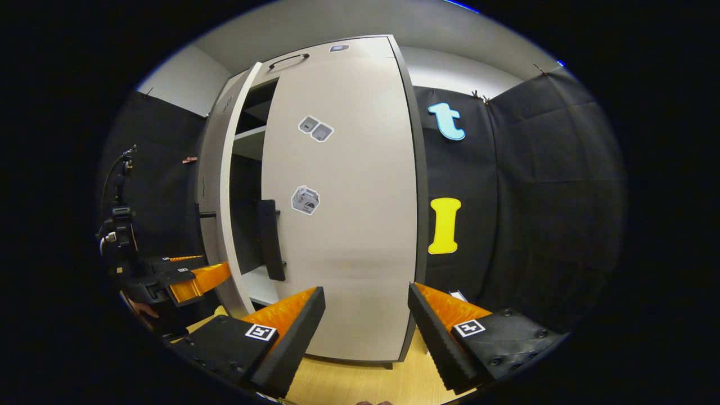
Looking at this photo, what's the depth of the point at (x=431, y=318), in meters? A rough figure will do. Use a full sentence.
Answer:
Judging by eye, the point at (x=431, y=318) is 0.08 m from the camera.
Looking at this photo, what's the depth of the point at (x=398, y=109), in meters? A rough figure will do. Use a full sentence.
Answer:
Judging by eye, the point at (x=398, y=109) is 0.25 m from the camera.
Looking at this photo, what's the depth of the point at (x=372, y=221), in meters? A rough figure will do. Use a full sentence.
Answer:
Judging by eye, the point at (x=372, y=221) is 0.26 m from the camera.
Looking at this photo, what's the depth of the point at (x=315, y=270), in meters? A rough figure will do. Use a full sentence.
Answer:
Judging by eye, the point at (x=315, y=270) is 0.27 m from the camera.
Looking at this photo, what's the depth of the point at (x=441, y=214), in meters? A rough figure will do. Use a full sentence.
Answer:
Judging by eye, the point at (x=441, y=214) is 0.83 m from the camera.
Looking at this photo, what's the depth of the point at (x=437, y=148), in meters? A rough figure will do. Use a full sentence.
Answer:
Judging by eye, the point at (x=437, y=148) is 0.82 m from the camera.
